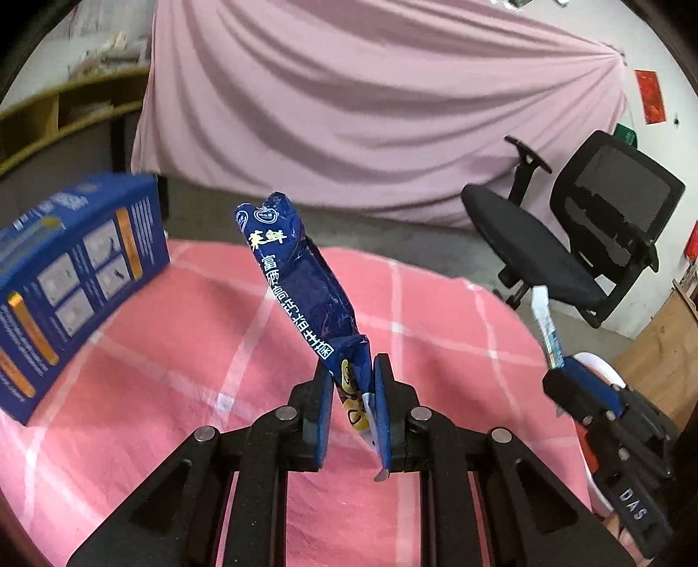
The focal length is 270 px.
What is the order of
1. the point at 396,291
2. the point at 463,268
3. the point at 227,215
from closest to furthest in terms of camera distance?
the point at 396,291 < the point at 227,215 < the point at 463,268

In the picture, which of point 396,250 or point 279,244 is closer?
point 279,244

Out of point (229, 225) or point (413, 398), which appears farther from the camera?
point (229, 225)

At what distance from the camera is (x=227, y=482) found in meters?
0.06

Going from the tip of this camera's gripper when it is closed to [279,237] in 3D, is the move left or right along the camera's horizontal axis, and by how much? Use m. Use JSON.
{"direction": "left", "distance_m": 0.030}

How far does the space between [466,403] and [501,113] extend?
971mm

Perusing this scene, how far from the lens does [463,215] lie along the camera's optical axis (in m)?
0.92

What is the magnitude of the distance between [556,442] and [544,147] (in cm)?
102.6

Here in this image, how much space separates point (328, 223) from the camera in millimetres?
1073

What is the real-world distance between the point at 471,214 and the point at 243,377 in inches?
27.30

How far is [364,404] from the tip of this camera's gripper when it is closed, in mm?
26

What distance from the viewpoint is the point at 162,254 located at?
16.7cm

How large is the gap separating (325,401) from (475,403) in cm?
14.6

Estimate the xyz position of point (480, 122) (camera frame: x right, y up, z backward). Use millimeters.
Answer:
(450, 594, -702)

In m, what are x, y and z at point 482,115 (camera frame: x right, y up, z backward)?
(0.453, 0.614, -0.683)

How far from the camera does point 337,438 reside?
13.6 cm

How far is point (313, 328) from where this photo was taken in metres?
0.11

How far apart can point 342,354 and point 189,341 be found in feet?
0.36

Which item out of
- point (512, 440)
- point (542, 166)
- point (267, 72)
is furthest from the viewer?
point (542, 166)

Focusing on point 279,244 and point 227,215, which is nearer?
point 279,244

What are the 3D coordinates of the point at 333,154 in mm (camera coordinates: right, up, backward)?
(-55, 463, -797)

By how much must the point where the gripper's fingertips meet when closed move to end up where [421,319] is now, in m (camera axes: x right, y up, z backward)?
(0.065, 0.012, -0.108)

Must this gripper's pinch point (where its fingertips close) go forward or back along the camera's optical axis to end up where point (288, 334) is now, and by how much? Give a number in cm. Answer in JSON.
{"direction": "forward", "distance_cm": 5.4}

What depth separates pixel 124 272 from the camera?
134 mm

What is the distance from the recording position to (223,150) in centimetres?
74.8

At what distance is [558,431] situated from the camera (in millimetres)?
167

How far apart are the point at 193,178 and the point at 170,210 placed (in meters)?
0.33
